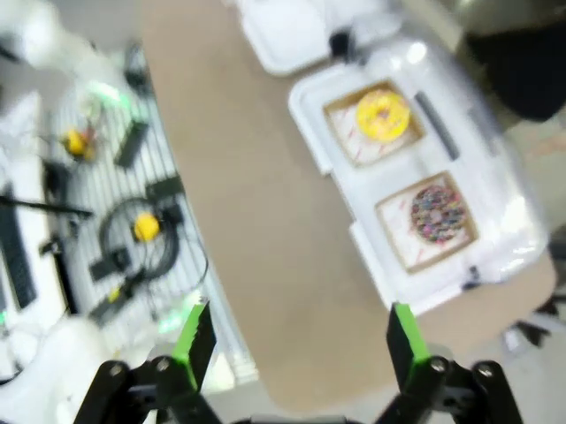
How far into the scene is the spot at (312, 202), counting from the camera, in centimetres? Roughly 55.3 centimetres.
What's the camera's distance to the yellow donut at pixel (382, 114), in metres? Roughly 0.517 metres.
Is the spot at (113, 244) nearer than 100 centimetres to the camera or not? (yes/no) Yes.
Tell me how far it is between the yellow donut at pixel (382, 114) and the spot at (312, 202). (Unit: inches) Roughly 7.8 inches.
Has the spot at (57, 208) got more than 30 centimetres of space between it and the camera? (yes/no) Yes.
